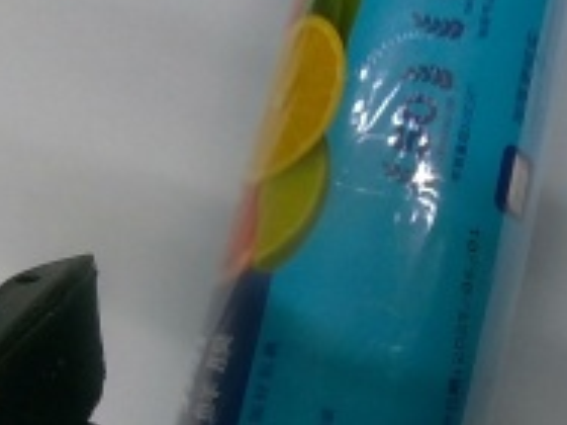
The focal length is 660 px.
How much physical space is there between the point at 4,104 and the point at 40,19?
0.027 meters

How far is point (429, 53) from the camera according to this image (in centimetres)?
11.7

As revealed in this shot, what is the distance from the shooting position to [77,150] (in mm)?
183

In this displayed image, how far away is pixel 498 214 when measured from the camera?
0.376 ft

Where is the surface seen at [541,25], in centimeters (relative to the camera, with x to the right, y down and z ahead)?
(4.8, -3.4, 12.4)

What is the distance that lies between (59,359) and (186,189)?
0.323 feet

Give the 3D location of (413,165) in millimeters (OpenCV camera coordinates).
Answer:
(22, -8, 112)

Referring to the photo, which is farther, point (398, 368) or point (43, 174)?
point (43, 174)

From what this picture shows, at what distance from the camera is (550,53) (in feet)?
0.417

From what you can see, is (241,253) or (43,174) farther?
(43,174)

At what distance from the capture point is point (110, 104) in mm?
185

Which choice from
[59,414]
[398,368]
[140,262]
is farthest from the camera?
[140,262]

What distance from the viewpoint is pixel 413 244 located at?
0.110 meters

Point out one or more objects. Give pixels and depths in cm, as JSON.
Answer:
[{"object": "roll", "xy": [404, 207], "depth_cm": 11.1}]

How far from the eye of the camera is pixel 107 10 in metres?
0.192

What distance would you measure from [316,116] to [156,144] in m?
0.074

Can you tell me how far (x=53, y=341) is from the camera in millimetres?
80

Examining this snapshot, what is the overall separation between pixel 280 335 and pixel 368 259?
0.019m
